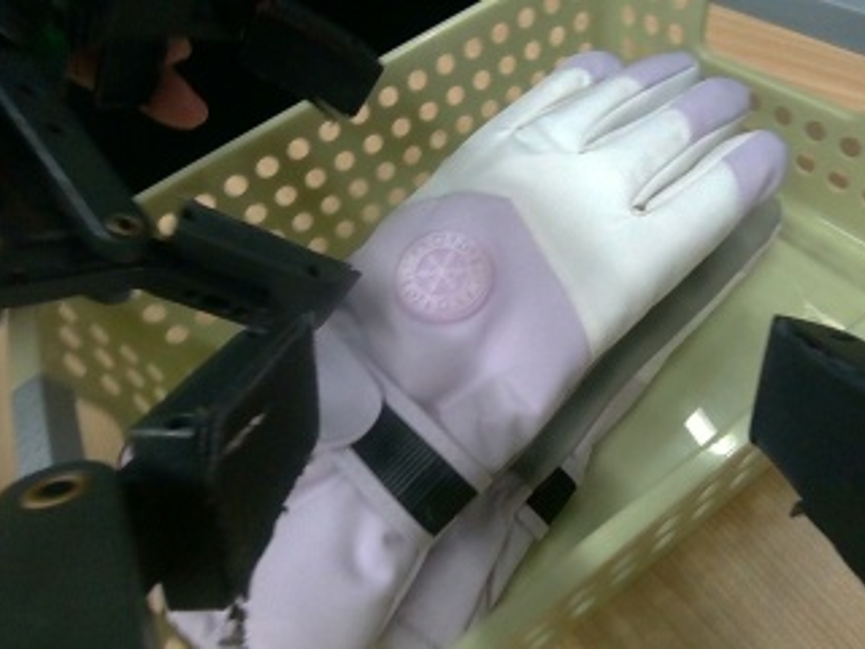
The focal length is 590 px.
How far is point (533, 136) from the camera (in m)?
0.20
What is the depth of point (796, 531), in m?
0.18
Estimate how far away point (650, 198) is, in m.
0.18
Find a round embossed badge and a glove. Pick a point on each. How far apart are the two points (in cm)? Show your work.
Round embossed badge: pixel (444, 274), depth ≈ 17.6 cm
Glove: pixel (587, 196), depth ≈ 18.2 cm
Offset in the image plane ≈ 5.0 cm
Depth offset = 18.2 − 17.6 = 0.6 cm
Distance = √(offset in the image plane² + depth offset²) = √(5.0² + 0.6²) = 5.0 cm
